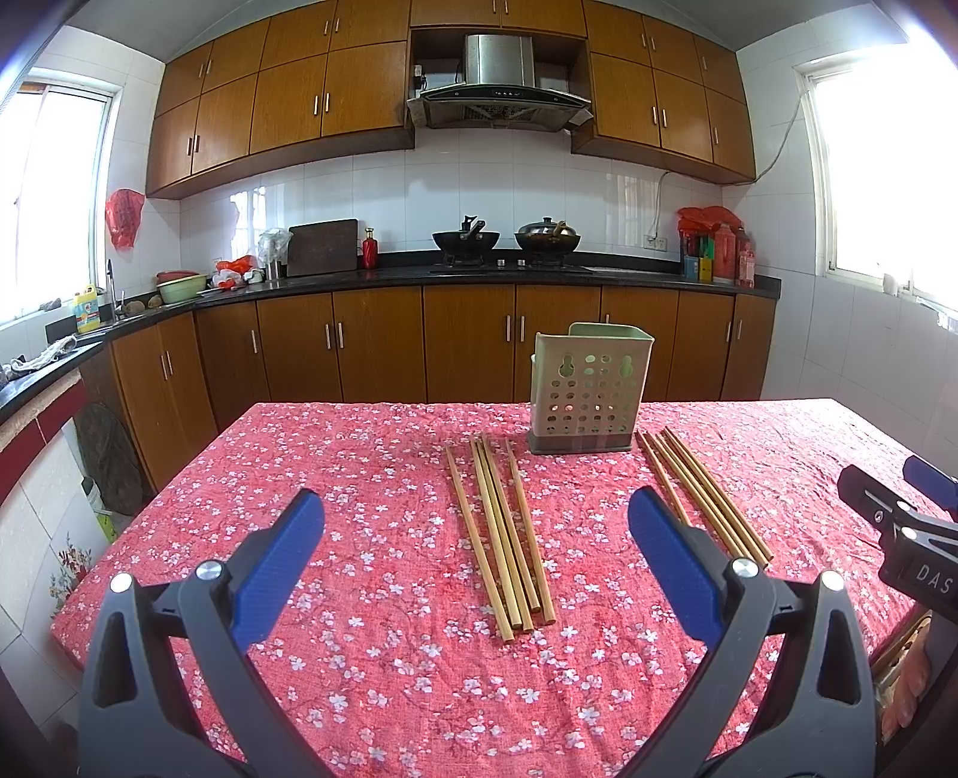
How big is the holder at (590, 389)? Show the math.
Physical size ≈ 15.5 cm
Edges: (586, 453), (595, 323)
Size in the image = √((595 - 586)² + (453 - 323)²) = 130 px
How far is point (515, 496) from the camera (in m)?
0.35
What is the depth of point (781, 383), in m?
1.55
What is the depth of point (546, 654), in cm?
18.6
